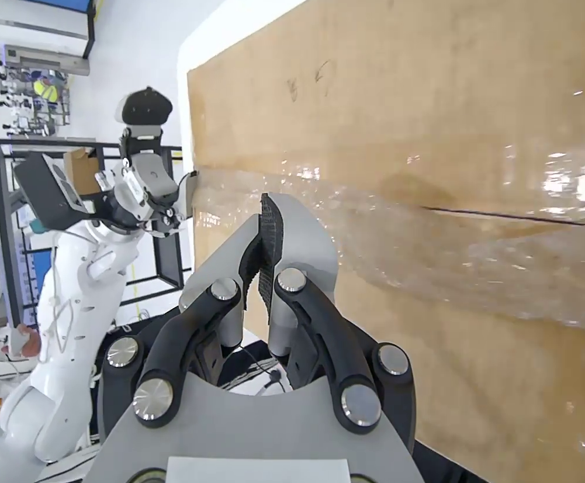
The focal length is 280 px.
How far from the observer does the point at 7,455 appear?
0.366m

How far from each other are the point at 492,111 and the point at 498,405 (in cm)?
12.6

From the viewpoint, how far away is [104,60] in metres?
2.748

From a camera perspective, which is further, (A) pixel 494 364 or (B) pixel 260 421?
(A) pixel 494 364

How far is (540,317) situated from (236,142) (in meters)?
0.216

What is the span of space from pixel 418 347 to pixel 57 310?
43.7 centimetres

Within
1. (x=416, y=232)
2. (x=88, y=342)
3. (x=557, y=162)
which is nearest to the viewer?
(x=557, y=162)

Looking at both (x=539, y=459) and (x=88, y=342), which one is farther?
(x=88, y=342)

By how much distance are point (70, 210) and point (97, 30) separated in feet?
13.750

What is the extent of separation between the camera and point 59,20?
2604 mm

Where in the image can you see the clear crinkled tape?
(433, 235)

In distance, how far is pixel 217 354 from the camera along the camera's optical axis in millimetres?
79

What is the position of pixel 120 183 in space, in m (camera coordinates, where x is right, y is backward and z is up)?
(-0.203, -0.303, 0.066)

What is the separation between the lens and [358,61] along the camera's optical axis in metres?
0.141

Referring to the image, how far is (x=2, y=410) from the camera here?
37.8 cm

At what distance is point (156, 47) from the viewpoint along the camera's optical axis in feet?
6.246

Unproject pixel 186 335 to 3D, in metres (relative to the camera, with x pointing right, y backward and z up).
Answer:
(-0.026, -0.069, -0.023)

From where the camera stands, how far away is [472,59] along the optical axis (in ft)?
0.353
